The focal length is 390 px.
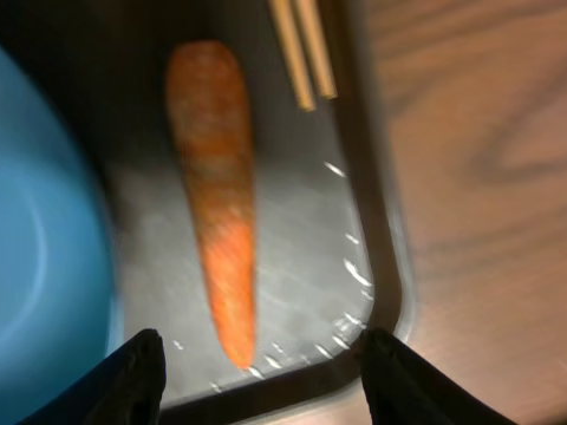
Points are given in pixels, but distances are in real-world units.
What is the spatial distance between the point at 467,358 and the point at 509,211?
3.04 inches

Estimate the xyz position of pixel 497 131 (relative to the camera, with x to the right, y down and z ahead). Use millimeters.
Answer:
(89, -34, 166)

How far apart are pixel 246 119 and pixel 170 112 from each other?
28 millimetres

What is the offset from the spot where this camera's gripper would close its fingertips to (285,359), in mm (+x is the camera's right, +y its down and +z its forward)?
(8, 36, 87)

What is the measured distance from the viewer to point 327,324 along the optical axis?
0.590 ft

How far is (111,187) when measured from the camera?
148mm

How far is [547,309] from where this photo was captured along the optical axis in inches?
7.72

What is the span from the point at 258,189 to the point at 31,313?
0.111m

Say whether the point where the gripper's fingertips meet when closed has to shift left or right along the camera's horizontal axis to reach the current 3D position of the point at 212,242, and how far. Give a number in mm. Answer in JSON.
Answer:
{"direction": "left", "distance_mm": 22}

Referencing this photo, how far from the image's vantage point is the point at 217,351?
0.176 meters

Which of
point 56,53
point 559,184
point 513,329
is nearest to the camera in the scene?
point 56,53

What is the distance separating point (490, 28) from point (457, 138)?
0.043 m

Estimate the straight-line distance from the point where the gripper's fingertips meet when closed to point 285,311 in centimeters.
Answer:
8.1

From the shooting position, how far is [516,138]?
0.550ft

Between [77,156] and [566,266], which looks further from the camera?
[566,266]

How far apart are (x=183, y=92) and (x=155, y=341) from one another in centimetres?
8.6

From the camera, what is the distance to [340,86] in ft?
0.493

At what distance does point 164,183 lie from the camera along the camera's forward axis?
151 millimetres

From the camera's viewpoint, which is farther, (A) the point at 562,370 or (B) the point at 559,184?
(A) the point at 562,370

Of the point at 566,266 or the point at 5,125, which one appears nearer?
the point at 5,125

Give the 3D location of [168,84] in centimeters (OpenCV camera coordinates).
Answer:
(-4.2, -4.7, 13.7)

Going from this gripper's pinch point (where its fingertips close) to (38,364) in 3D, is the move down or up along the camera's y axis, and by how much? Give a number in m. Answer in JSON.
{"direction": "down", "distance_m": 0.032}

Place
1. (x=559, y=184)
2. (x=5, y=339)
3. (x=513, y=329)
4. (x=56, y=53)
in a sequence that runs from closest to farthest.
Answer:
(x=56, y=53)
(x=5, y=339)
(x=559, y=184)
(x=513, y=329)

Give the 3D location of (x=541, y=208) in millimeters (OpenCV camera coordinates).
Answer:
(116, -2, 179)

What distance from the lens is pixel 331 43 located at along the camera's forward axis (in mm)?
145

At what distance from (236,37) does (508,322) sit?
0.601 ft

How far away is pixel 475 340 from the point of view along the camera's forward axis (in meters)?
0.195
